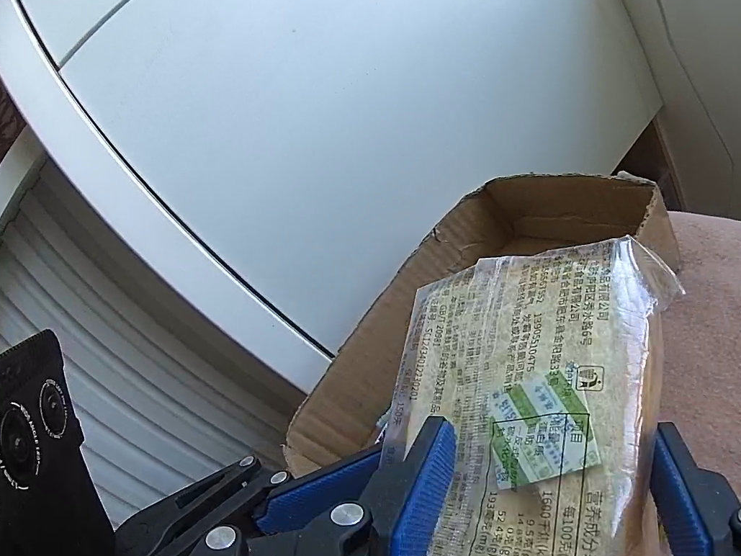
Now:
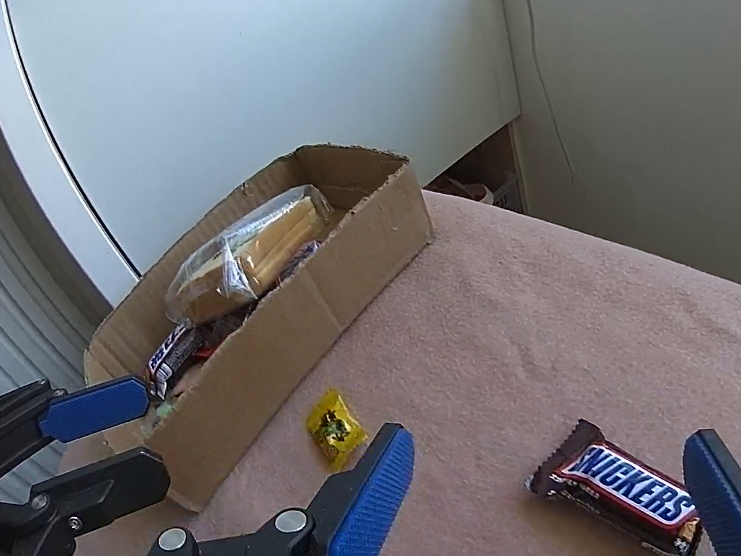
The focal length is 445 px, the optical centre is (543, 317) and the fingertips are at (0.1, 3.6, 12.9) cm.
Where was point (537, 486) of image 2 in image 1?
out of view
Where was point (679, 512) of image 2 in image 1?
out of view
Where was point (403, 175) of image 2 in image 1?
[657, 203]
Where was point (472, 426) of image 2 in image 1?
out of view
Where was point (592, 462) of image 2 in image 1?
out of view
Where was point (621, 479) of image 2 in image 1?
out of view
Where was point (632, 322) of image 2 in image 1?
out of view
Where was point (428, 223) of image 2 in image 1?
[676, 247]
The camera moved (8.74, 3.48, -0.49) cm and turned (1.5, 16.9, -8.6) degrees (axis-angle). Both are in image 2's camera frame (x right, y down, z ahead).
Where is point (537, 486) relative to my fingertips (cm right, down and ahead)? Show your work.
Match in image 1: out of view, so can't triangulate
Depth ≈ 17.8 cm
Right of the camera ≈ -0.3 cm
Down from the camera ≈ 7.1 cm
From the fingertips = (right, down, depth) - fingertips = (-0.3, 7.1, 17.8) - (0.1, 3.6, 12.9) = (-0.4, 3.5, 4.9) cm
Would the fingertips close on that exact spot? no
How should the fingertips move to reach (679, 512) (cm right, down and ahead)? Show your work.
Match in image 1: out of view, so can't triangulate
Depth ≈ 15.2 cm
Right of the camera ≈ 5.2 cm
Down from the camera ≈ 7.4 cm
From the fingertips = (right, down, depth) - fingertips = (5.2, 7.4, 15.2) - (0.1, 3.6, 12.9) = (5.1, 3.8, 2.3) cm
Would the fingertips close on that exact spot? no
